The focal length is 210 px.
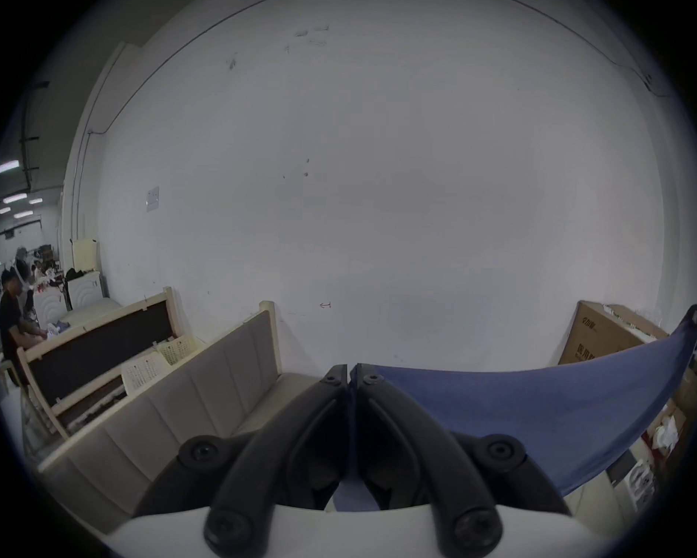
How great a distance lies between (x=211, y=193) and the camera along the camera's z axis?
0.910m

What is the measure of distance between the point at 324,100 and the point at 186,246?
1093 mm

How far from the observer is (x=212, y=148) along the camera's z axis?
2.811 feet

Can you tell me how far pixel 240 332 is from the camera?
2.328 feet

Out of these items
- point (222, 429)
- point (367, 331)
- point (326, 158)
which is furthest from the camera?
point (367, 331)

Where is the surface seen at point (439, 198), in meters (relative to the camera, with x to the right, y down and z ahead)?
(0.331, -0.295, 0.689)

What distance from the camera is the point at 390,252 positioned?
778 mm

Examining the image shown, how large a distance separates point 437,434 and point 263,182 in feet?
3.284

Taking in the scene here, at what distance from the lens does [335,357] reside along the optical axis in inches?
36.81

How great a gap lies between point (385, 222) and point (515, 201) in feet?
1.755

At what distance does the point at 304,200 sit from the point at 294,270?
29.7cm

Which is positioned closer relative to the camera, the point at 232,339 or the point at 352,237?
the point at 232,339

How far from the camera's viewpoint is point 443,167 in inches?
25.82

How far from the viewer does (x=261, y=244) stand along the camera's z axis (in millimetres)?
895

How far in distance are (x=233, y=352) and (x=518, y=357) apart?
121.9 cm

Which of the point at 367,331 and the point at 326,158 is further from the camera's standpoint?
the point at 367,331

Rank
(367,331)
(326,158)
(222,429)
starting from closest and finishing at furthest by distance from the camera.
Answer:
(222,429), (326,158), (367,331)

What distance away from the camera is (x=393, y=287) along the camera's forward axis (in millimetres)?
804

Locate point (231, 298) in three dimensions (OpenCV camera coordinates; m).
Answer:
(-0.622, 0.104, 1.008)

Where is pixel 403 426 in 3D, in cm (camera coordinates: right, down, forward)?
(1.9, 5.0, 5.9)

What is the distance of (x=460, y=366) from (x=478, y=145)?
928mm

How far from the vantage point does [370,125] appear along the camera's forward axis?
677 mm

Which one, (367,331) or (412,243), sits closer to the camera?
(412,243)
